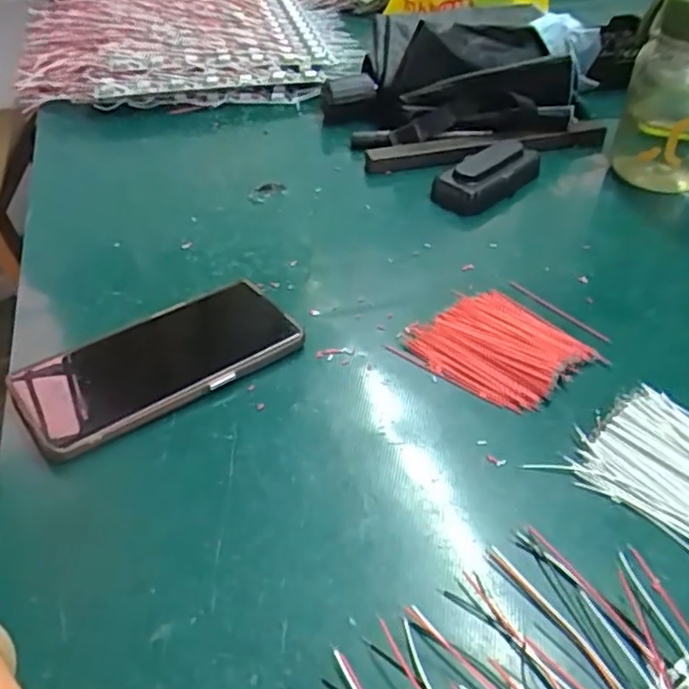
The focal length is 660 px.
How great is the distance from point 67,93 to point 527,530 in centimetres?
62.8

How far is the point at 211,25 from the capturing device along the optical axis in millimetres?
758

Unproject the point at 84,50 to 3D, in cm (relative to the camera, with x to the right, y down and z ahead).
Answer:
(-27.9, -31.5, 70.7)

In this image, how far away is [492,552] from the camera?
309 mm

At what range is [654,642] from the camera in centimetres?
28.0

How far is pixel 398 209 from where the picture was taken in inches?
21.60

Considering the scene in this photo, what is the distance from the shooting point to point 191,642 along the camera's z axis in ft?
0.91

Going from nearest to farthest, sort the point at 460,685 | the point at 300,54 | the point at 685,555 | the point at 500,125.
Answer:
1. the point at 460,685
2. the point at 685,555
3. the point at 500,125
4. the point at 300,54

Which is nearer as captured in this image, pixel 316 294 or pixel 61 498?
pixel 61 498

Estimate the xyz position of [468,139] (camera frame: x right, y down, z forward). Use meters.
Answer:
(0.112, -0.184, 0.593)

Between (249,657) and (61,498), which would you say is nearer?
(249,657)

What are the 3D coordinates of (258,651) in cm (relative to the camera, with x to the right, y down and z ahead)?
(-3.6, 12.9, 27.6)

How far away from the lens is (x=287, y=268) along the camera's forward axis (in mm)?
479

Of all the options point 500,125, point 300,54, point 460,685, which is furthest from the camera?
point 300,54

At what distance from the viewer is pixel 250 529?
12.55 inches

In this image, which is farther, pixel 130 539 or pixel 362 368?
pixel 362 368

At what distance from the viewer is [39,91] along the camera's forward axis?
705 mm

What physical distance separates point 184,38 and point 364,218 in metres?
0.36

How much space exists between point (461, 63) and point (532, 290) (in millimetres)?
258

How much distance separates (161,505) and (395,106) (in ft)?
1.46

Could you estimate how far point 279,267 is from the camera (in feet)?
1.57

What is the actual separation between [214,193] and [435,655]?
16.35 inches

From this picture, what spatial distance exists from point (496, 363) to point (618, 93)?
0.41 m
